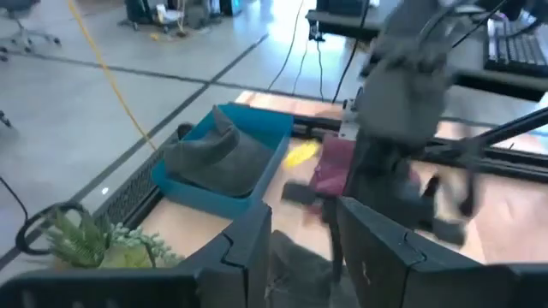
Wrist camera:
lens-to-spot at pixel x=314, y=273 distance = 38.3 cm
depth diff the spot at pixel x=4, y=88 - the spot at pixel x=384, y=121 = 255.8 cm
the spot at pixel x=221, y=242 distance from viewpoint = 6.9 cm
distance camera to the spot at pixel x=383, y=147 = 25.5 cm
